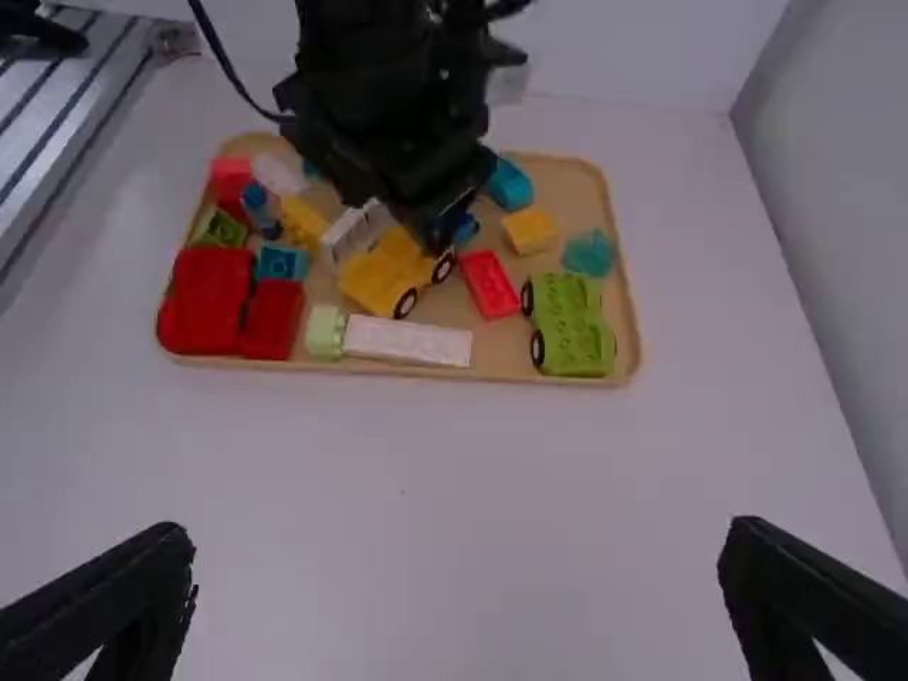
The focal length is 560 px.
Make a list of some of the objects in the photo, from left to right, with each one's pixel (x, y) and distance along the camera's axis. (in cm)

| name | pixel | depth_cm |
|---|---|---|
| red toy block | [202, 311] | 40.6 |
| green toy block | [222, 230] | 45.9 |
| red toy block | [229, 176] | 47.7 |
| blue toy figure | [254, 200] | 45.2 |
| red toy block | [271, 329] | 40.7 |
| teal toy block | [274, 261] | 43.9 |
| yellow toy block | [302, 224] | 45.5 |
| green toy block | [325, 324] | 40.4 |
| white toy block | [366, 336] | 42.2 |
| yellow toy car base | [388, 278] | 44.2 |
| red toy block | [490, 287] | 46.2 |
| yellow toy block | [531, 230] | 49.1 |
| green toy car base | [571, 338] | 43.0 |
| wooden tray | [575, 192] | 55.6 |
| blue toy figure | [592, 254] | 49.1 |

